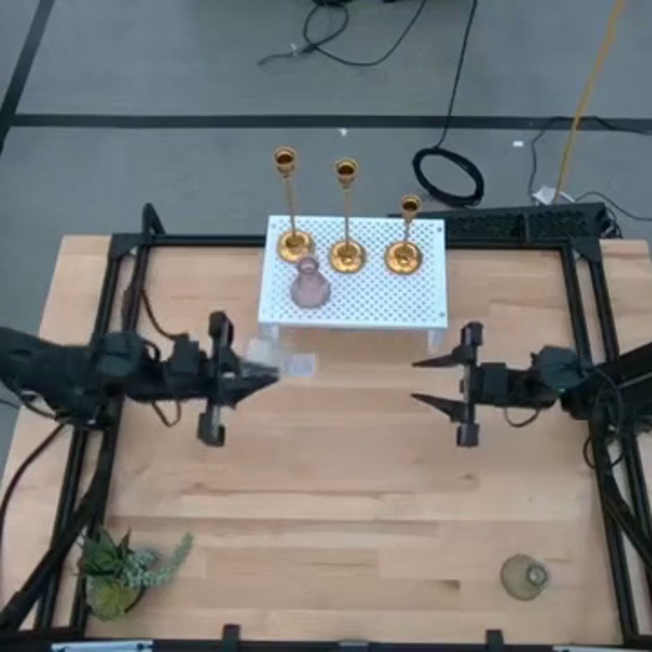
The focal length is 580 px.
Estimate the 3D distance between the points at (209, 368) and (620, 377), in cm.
56.0
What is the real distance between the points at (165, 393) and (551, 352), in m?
0.519
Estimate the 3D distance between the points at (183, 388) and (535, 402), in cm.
49.3
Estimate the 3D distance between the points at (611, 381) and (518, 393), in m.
0.124
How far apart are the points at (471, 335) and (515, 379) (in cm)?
8.8
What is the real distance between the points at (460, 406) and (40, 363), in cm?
56.8
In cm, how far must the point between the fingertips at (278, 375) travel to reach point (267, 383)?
1.7
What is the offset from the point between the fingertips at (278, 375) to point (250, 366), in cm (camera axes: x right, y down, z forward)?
-3.6, -1.2, -0.1
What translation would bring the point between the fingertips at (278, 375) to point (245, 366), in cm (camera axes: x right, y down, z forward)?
-4.3, -1.2, -0.2
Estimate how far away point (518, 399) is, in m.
0.831
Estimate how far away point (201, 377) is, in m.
0.757
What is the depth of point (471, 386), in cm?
83.1
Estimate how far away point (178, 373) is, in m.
0.706
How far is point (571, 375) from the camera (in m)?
0.763
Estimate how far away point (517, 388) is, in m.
0.827
